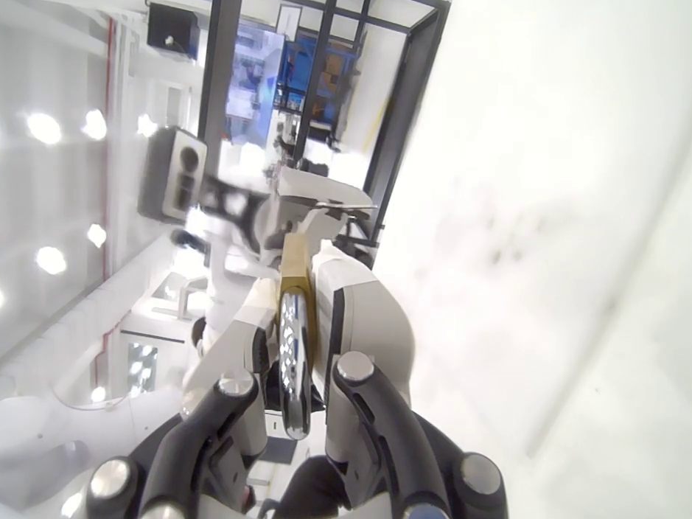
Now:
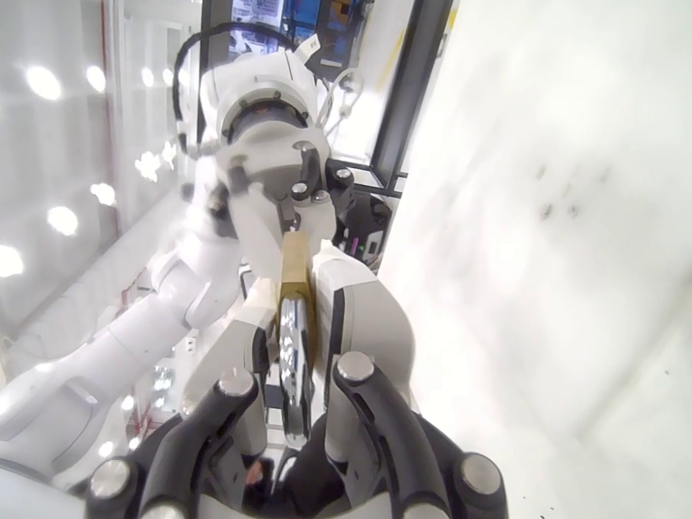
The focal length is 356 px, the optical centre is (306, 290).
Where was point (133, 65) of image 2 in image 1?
[133, 118]
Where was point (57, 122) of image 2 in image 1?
[55, 166]
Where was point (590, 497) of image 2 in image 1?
[542, 510]
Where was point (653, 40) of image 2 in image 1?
[575, 115]
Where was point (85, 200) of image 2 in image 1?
[75, 242]
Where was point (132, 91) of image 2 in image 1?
[131, 141]
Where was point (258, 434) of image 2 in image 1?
on the gripper
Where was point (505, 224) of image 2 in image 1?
[465, 267]
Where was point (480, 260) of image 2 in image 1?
[445, 300]
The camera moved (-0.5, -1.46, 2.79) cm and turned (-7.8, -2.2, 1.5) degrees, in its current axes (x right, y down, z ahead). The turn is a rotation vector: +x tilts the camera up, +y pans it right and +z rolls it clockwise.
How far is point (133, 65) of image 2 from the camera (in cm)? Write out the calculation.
Same point in image 1: (133, 118)
Lens distortion: too large to triangulate
Depth ≈ 466.6 cm
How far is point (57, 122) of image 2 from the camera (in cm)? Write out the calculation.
Same point in image 1: (55, 166)
Lens distortion: too large to triangulate
Depth ≈ 402.0 cm
